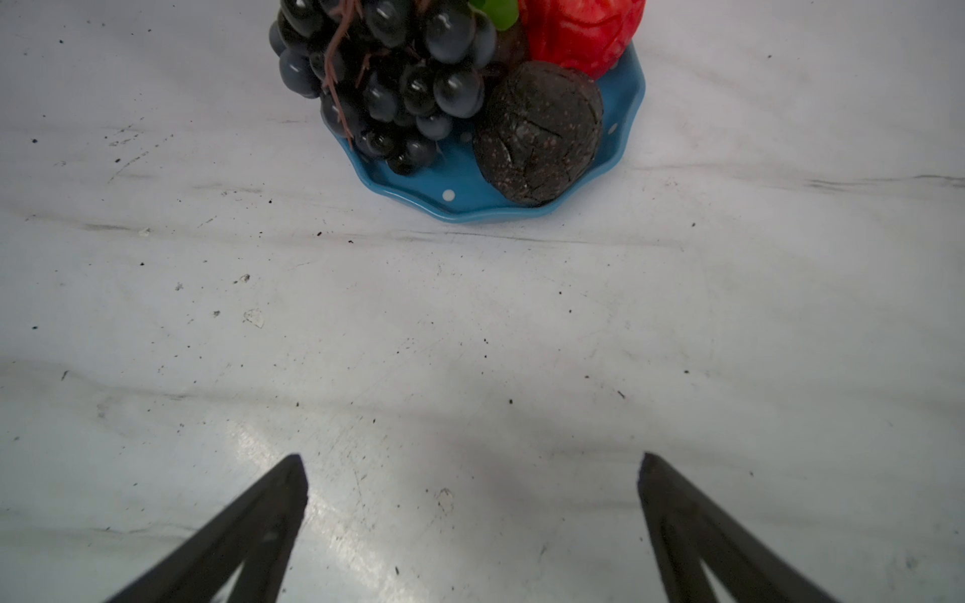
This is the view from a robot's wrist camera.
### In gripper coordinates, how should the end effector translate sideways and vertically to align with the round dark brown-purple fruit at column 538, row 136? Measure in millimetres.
The sideways and vertical offset from the gripper's axis to the round dark brown-purple fruit at column 538, row 136 is 28 mm right and 78 mm up.

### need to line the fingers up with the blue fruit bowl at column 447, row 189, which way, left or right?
My answer: left.

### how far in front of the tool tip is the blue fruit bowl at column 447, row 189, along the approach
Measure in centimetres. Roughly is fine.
14 cm forward.

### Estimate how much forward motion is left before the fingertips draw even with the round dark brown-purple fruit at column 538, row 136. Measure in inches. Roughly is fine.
4 in forward.

